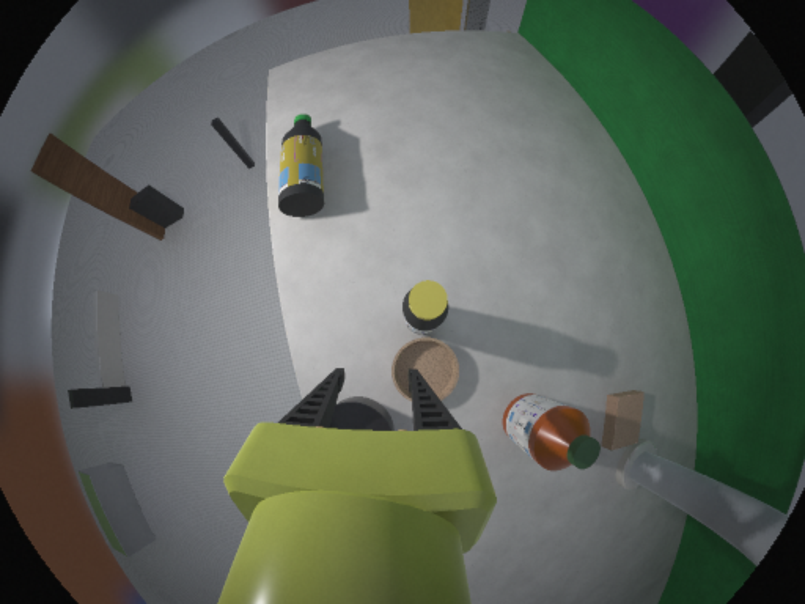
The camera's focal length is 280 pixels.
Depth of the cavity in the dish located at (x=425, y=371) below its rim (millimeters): 16
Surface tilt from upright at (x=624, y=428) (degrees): 90
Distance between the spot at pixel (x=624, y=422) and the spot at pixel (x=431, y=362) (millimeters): 313
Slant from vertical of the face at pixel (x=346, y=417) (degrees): 90
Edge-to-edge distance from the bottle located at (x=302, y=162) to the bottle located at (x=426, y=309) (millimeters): 180
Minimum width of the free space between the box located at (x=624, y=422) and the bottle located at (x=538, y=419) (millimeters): 107
